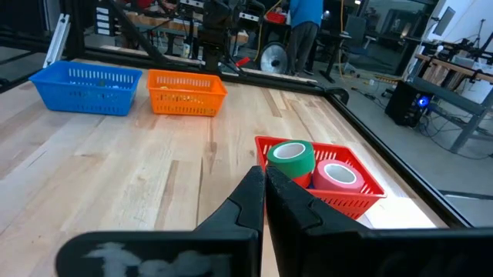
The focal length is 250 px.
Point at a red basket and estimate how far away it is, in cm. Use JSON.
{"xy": [351, 203], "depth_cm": 30.3}
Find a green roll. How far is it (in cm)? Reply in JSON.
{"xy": [291, 155], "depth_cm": 34.0}
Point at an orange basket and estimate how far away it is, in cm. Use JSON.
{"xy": [186, 93], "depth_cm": 46.6}
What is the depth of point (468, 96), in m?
2.81
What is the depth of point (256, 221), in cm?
6.1
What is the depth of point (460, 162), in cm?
245.2
